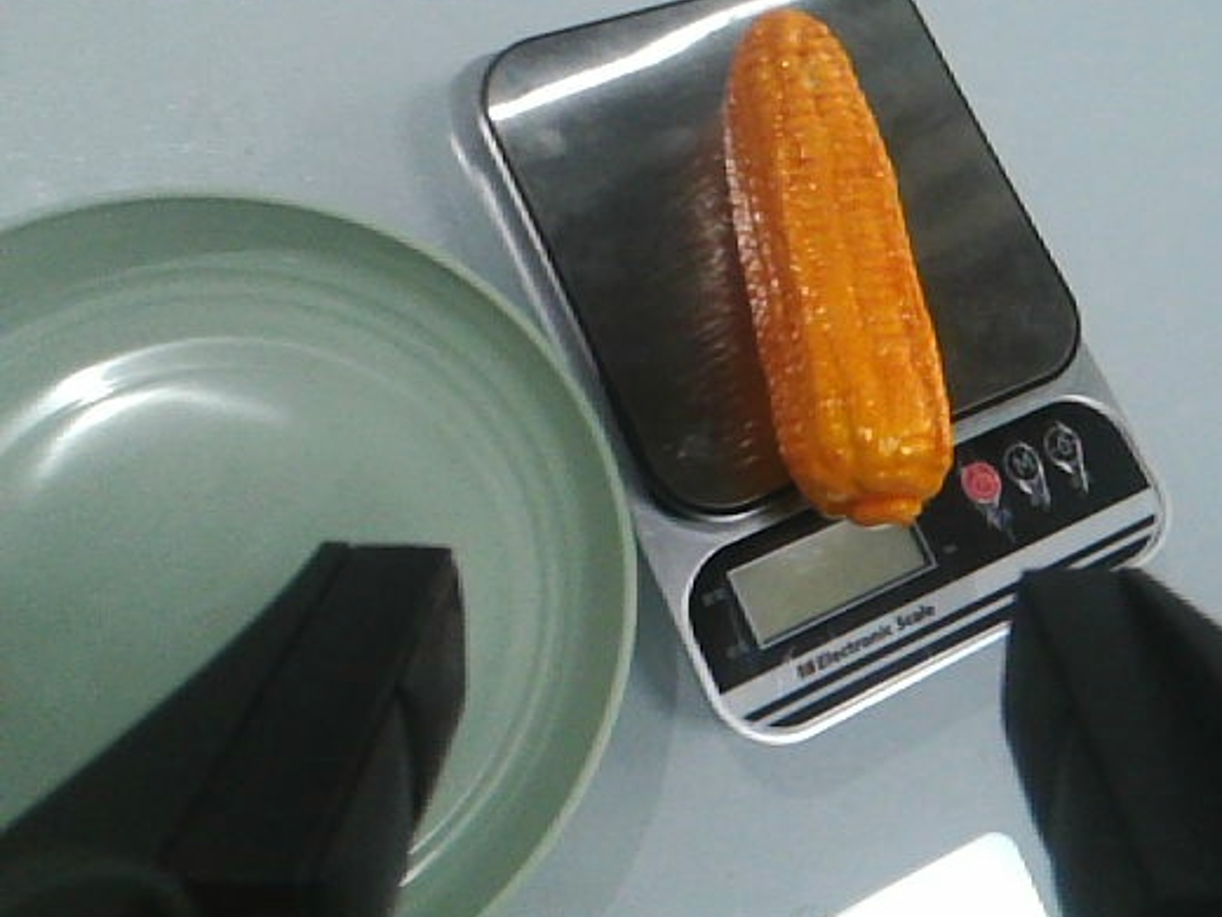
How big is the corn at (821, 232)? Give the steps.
True size: about 13.3 cm
Edge pixels: (773, 13), (886, 520)
Size in pixels = sqrt((886 - 773)^2 + (520 - 13)^2) = 519 px
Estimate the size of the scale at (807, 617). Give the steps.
True size: about 19.6 cm
Edge pixels: (669, 6), (960, 654)
Size in pixels = sqrt((960 - 669)^2 + (654 - 6)^2) = 710 px
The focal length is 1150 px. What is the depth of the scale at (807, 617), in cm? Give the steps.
Depth = focal length * true size / size in pixels = 1150 * 19.6 / 710 = 31.7 cm
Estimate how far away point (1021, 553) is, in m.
0.32
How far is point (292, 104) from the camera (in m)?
0.33
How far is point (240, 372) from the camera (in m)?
0.30
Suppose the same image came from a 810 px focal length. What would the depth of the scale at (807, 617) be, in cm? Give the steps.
Depth = focal length * true size / size in pixels = 810 * 19.6 / 710 = 22.4 cm
